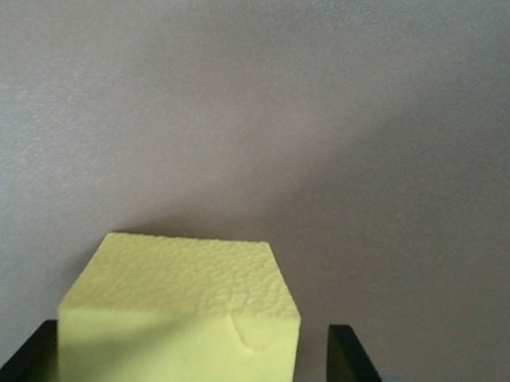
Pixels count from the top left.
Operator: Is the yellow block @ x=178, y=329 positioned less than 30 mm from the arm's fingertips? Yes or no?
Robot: No
